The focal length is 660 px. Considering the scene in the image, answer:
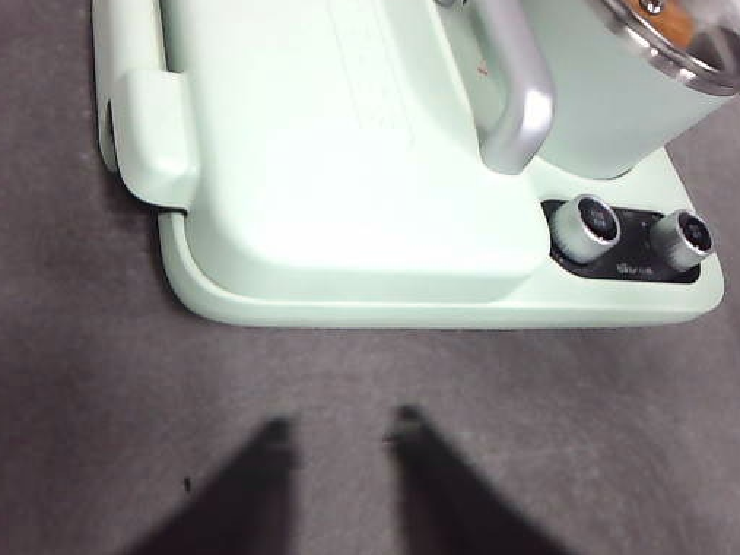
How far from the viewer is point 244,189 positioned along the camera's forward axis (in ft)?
0.79

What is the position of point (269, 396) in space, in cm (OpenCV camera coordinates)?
(-4.6, 5.5, 30.4)

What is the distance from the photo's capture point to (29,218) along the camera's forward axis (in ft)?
0.94

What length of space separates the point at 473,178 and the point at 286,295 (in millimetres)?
104

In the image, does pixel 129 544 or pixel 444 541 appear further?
pixel 129 544

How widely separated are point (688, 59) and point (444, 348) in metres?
0.19

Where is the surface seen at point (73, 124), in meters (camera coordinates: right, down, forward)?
(-0.145, -0.075, 0.319)

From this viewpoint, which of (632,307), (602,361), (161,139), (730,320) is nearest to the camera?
(161,139)

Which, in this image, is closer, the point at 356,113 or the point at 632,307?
the point at 356,113

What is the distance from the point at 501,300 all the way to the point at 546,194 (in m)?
0.09

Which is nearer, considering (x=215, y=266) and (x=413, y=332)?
(x=215, y=266)

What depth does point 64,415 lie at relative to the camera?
258 millimetres

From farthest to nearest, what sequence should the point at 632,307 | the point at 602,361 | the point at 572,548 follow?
the point at 602,361 → the point at 632,307 → the point at 572,548

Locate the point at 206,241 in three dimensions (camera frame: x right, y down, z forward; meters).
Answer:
(-0.060, -0.013, 0.242)

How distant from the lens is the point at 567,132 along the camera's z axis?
0.38m

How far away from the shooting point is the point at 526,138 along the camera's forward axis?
295mm

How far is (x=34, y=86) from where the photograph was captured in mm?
318

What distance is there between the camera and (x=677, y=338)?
1.546 ft

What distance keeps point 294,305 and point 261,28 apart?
0.398 ft

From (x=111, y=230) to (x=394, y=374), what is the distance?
156 millimetres

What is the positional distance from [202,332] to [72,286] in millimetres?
59

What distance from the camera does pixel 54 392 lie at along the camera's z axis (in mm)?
260

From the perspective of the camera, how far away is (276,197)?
244 mm
